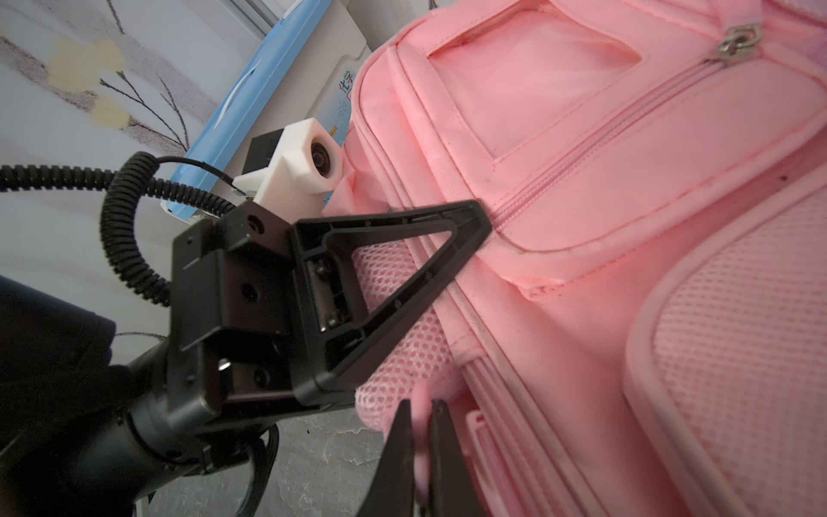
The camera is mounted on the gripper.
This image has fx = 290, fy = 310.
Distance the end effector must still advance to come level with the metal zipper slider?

7 cm.

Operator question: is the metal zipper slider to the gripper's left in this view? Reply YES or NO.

NO.

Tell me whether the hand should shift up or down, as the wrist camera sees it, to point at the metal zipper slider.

Up.

